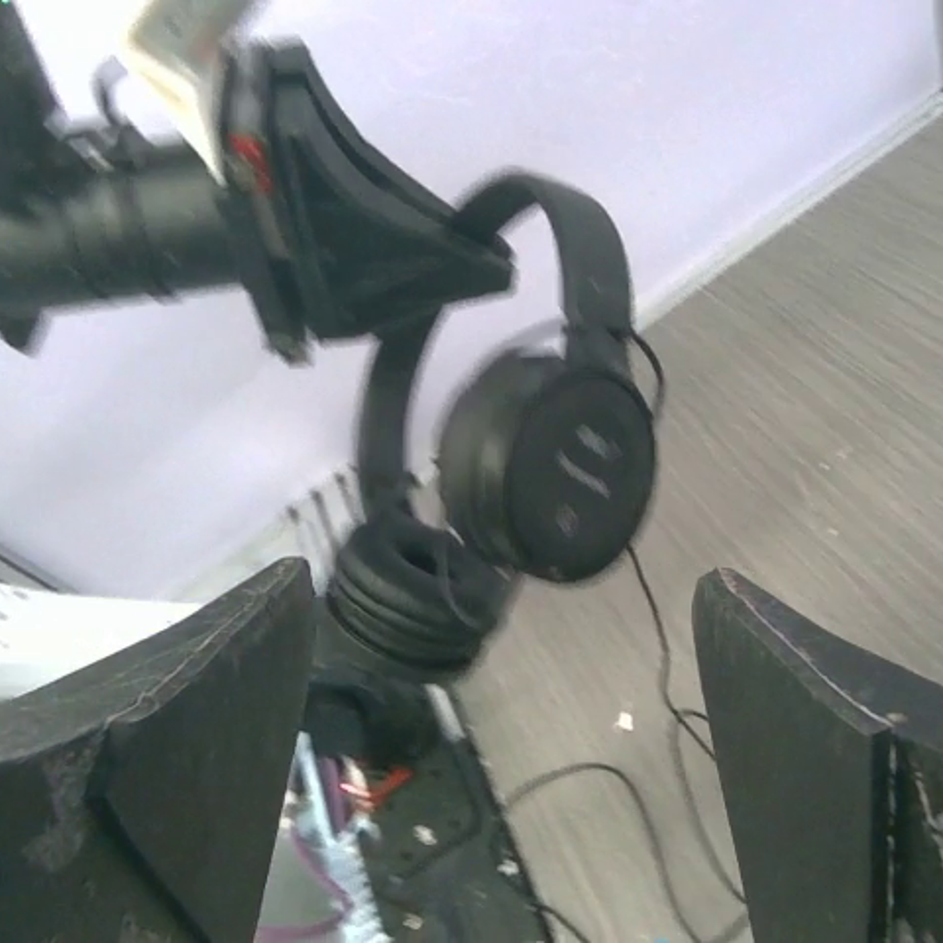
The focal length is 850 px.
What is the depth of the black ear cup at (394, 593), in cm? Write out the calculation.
Physical size ~ 6.0 cm
Endpoints: (336, 564), (485, 639)
Apparent size = sqrt((485 - 336)**2 + (639 - 564)**2) = 167 px
Depth = focal length * physical size / apparent size = 850 * 6.0 / 167 = 30.5 cm
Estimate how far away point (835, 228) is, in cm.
74.3
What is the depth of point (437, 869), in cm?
55.4
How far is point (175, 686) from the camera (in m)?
0.091
